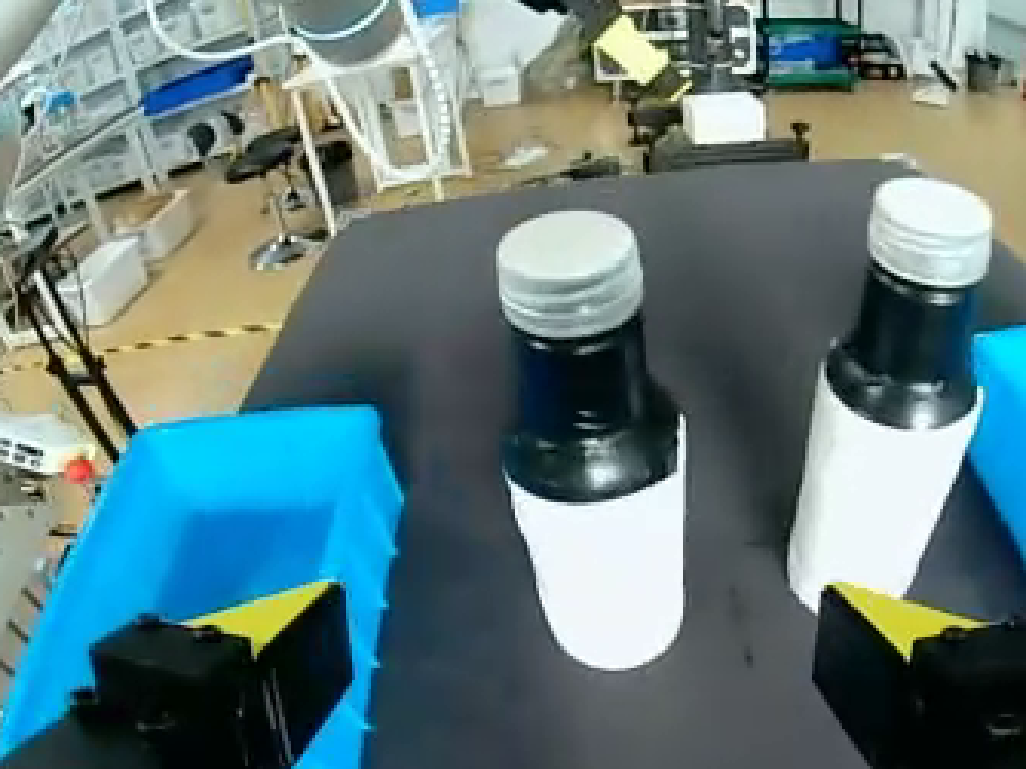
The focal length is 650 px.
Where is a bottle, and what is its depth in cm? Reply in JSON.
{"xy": [895, 415], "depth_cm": 20.3}
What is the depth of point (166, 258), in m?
2.606
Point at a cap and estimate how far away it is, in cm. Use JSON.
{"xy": [568, 265], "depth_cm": 16.7}
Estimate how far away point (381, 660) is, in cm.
28.0
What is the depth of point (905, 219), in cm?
17.6
